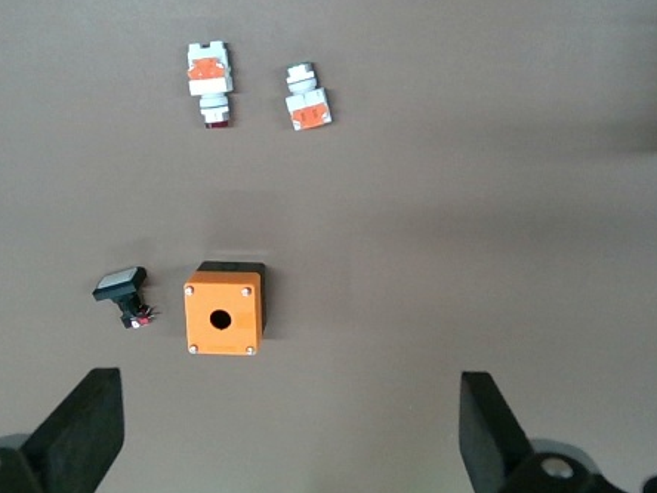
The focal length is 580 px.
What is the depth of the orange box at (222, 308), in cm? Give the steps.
Real span ≈ 7.8 cm
Edges: (185, 308), (264, 308)
Span in pixels = 264 - 185 = 79 px
Depth = focal length * real span / span in pixels = 580 * 7.8 / 79 = 57.3 cm
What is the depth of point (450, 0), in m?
0.552
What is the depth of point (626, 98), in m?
0.563
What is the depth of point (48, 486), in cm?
11.3
